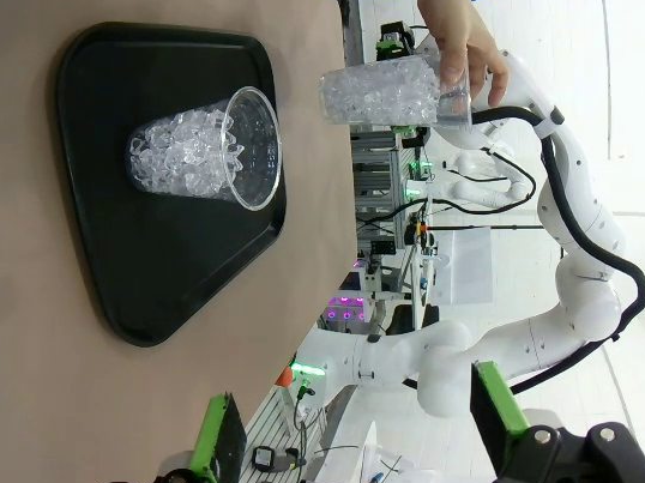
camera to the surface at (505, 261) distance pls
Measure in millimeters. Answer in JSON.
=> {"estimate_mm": 3877}
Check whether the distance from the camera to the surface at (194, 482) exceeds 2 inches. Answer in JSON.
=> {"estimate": true}
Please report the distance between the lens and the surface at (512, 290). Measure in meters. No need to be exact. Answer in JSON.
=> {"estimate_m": 3.97}
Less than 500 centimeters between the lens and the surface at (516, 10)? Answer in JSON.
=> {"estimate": true}
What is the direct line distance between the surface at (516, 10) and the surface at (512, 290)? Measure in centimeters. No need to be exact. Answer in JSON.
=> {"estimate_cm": 266}
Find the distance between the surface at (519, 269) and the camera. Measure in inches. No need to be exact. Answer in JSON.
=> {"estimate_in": 152}
